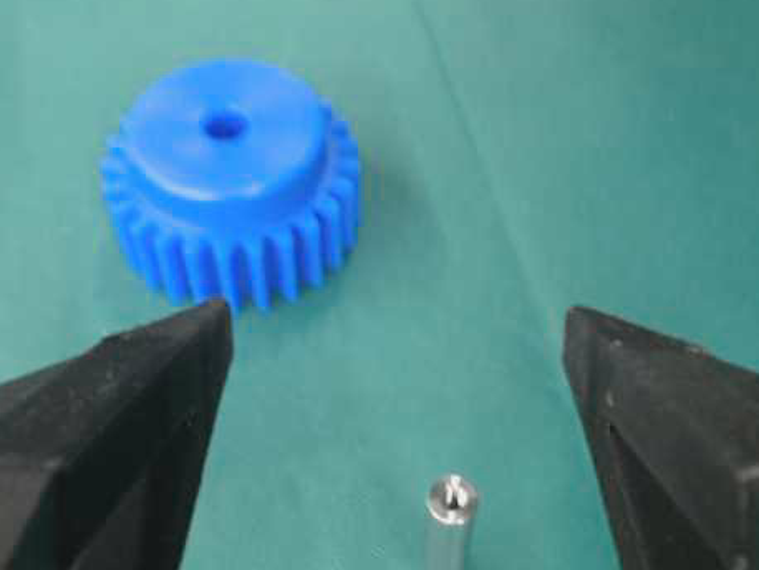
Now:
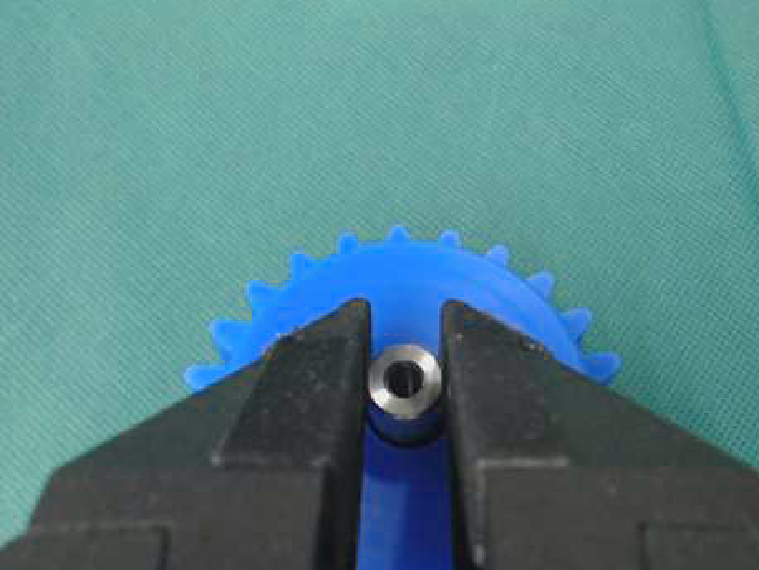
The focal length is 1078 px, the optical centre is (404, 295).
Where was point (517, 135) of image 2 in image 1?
[304, 54]
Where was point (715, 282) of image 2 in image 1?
[421, 113]
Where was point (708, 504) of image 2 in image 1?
on the gripper
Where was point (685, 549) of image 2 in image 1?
on the gripper
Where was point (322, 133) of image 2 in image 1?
[187, 61]
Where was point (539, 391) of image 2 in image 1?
on the gripper
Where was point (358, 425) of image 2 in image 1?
on the gripper
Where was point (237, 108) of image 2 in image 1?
[135, 53]
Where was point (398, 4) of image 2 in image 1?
out of view
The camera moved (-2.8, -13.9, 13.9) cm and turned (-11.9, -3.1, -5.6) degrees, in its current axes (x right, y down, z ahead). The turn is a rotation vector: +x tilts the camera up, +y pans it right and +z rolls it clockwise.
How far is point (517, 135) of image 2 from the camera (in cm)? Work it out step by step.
Match in image 1: (304, 54)
Lens distortion: small
Without the rotation = (304, 54) rotated by (11.9, 3.1, 5.6) degrees = (395, -201)
Parallax in y = -201 - 135 = -336 px
Pixels from centre = -201 - 295 = -496 px
Depth = (focal length · move down - pixels from centre · move ahead) / parallax = (1078 · (-13.9) - (-496) · 13.9) / (-336) = (-14984.2 - (-6894.4)) / (-336) = -8089.8 / (-336) = 24.1 cm
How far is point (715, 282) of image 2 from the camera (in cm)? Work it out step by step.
Match in image 1: (421, 113)
Lens distortion: small
Without the rotation = (421, 113) rotated by (11.9, 3.1, 5.6) degrees = (513, -124)
Parallax in y = -124 - 282 = -406 px
Pixels from centre = -124 - 295 = -419 px
Depth = (focal length · move down - pixels from centre · move ahead) / parallax = (1078 · (-13.9) - (-419) · 13.9) / (-406) = (-14984.2 - (-5824.1)) / (-406) = -9160.1 / (-406) = 22.6 cm
